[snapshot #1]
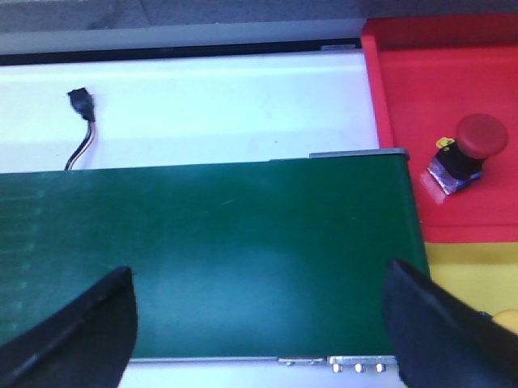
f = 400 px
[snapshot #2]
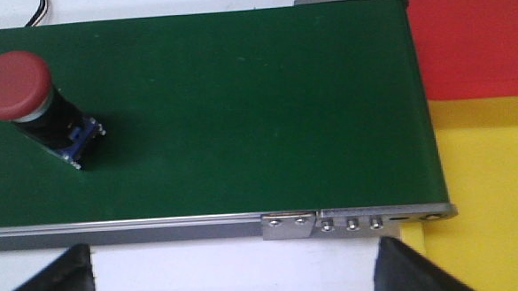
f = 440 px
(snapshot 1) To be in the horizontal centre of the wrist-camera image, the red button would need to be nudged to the left.
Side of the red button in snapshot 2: left.
